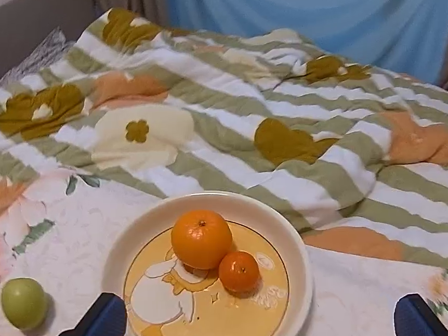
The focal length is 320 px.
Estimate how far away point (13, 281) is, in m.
0.247
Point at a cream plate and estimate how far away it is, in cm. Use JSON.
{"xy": [300, 268], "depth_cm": 29.3}
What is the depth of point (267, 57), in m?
1.024
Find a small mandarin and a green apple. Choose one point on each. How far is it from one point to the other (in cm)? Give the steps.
Small mandarin: pixel (238, 272), depth ≈ 28.0 cm
Green apple: pixel (22, 302), depth ≈ 23.9 cm
Difference across the image ≈ 21.6 cm
Depth difference = 28.0 - 23.9 = 4.1 cm
Total distance = √(difference across the image² + depth difference²) = √(21.6² + 4.1²) = 22.0 cm
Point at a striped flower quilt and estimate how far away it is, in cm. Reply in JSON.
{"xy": [258, 123], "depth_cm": 73.2}
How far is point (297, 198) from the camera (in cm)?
55.7
